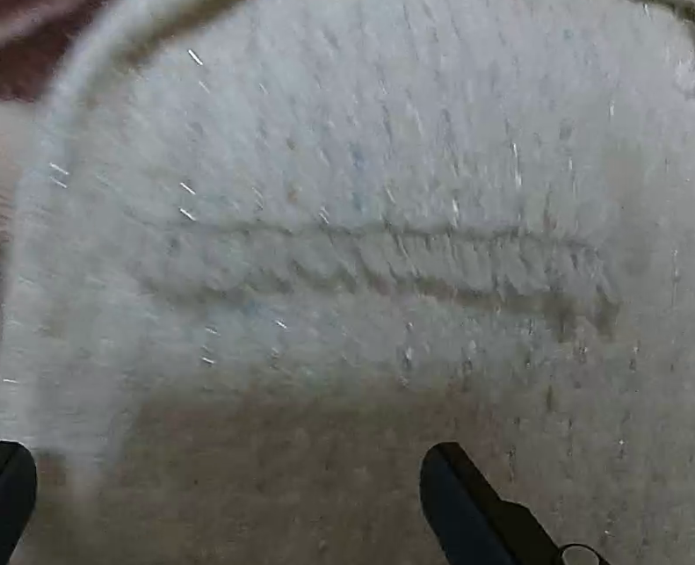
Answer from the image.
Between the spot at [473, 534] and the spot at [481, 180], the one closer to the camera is the spot at [473, 534].
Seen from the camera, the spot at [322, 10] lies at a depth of 14.6 cm.
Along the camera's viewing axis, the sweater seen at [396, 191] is 13.3 cm out.
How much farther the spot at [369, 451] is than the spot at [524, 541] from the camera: 4.3 cm.
